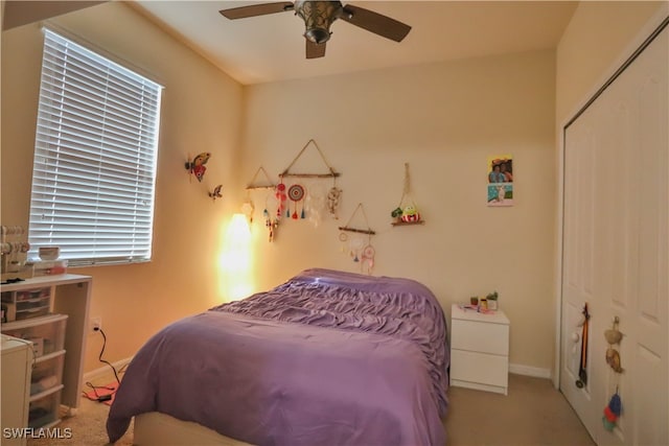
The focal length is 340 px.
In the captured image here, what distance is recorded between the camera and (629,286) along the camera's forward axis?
1.58 metres

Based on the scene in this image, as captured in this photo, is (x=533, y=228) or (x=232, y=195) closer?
(x=533, y=228)

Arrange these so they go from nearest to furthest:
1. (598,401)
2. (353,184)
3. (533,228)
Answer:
(598,401)
(533,228)
(353,184)

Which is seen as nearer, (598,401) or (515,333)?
(598,401)

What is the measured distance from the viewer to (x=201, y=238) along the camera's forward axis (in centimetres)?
339

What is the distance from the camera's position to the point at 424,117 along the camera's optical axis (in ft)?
10.6

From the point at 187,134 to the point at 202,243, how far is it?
1081 mm

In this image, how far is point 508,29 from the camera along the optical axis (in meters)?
2.66

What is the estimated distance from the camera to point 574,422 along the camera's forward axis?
83.8 inches

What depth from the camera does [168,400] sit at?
1.60m

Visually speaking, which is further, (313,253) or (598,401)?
(313,253)

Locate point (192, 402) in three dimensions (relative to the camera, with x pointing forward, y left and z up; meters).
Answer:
(1.55, 0.65, -0.83)

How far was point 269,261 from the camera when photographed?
372 centimetres

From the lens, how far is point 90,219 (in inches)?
94.3

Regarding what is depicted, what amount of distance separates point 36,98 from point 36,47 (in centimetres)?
31

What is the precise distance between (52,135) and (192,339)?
1.66 metres

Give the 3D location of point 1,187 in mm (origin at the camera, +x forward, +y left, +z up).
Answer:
(1923, 1908, 204)

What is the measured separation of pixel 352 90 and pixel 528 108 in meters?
1.65

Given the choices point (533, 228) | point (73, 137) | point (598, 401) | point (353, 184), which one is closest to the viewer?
point (598, 401)

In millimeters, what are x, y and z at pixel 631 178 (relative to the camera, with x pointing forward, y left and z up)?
(1592, -1411, 213)

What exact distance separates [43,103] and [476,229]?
3.33 m

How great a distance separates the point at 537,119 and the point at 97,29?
351cm

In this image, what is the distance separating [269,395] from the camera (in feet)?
4.64
